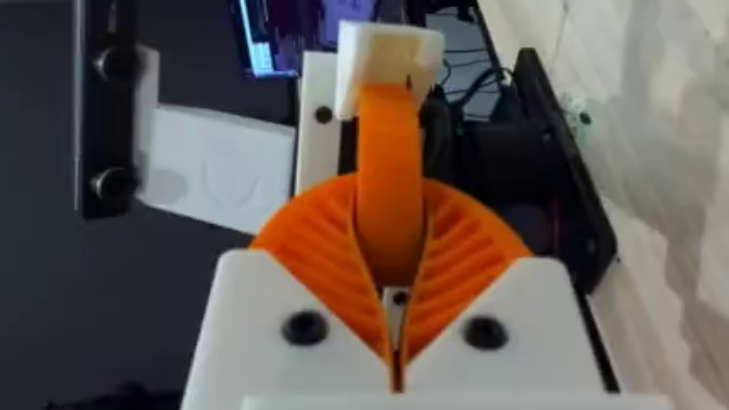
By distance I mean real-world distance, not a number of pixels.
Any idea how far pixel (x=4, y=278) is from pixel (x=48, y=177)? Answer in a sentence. From pixel (x=4, y=278) to pixel (x=48, y=177) it is 20.1 in.
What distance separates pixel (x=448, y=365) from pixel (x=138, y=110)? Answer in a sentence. As the crow flies, pixel (x=448, y=365) to pixel (x=138, y=110) is 9.8 in.
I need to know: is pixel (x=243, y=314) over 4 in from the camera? Yes.
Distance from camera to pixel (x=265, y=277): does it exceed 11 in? No.
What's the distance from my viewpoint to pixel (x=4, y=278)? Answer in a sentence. From where the picture was taken, pixel (x=4, y=278) is about 95.5 in away.
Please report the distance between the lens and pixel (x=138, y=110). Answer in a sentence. The z-distance from the camera to pixel (x=138, y=110) is 12.6 in.
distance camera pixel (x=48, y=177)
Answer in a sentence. Looking through the camera, pixel (x=48, y=177) is about 107.8 in away.
